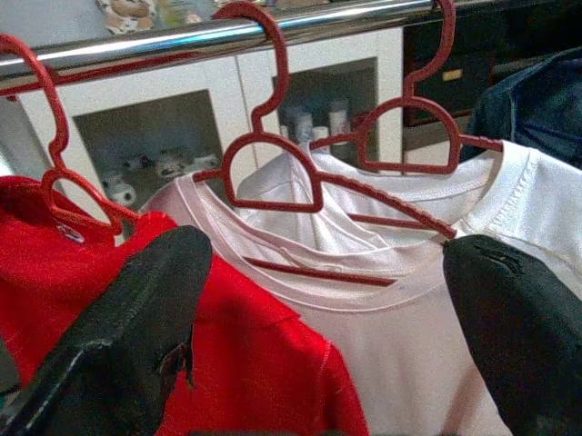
1. How far off is pixel (456, 232) from whoever took this picture in metres?
~0.234 metres
2. distance from camera to pixel (196, 57) in metres?
~0.221 metres
3. Say whether pixel (522, 123) sits closer to the lens than pixel (218, 216) does. (Y/N)
N
4. Could you check if pixel (235, 123) is closer to the camera than 0.6 metres? (Y/N)
N
5. What's the length of the vector from pixel (456, 232) to pixel (522, 123) in metres?
~0.315 metres
6. Tell me the distance from the camera to pixel (359, 74). Measure in metres.
~0.861 metres
7. How far into the scene is pixel (416, 240), counting from the camera in metres?
~0.312 metres
